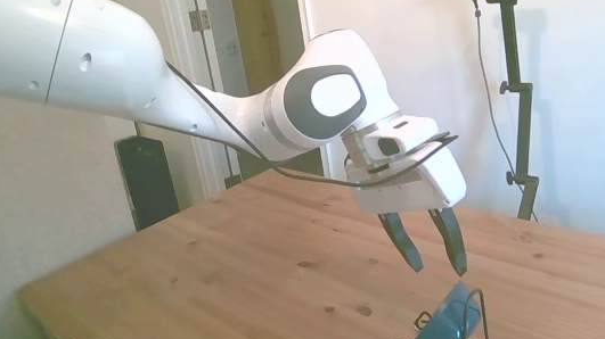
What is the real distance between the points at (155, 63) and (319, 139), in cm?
19.0
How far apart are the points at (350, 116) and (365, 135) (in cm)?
5.0
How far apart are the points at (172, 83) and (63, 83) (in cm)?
14.1
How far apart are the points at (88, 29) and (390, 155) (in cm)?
34.1
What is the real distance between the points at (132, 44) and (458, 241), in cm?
43.5
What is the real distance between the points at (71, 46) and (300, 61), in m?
0.250
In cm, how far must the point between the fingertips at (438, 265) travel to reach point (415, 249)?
4.5
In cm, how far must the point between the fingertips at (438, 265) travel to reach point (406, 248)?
5.1
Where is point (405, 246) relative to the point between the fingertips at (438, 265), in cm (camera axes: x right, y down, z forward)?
-4.1, -1.8, 2.9
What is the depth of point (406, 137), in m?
0.522
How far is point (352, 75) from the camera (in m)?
0.538
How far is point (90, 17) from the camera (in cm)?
38.1
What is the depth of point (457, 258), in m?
0.562
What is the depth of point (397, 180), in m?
0.580
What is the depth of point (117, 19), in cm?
39.8
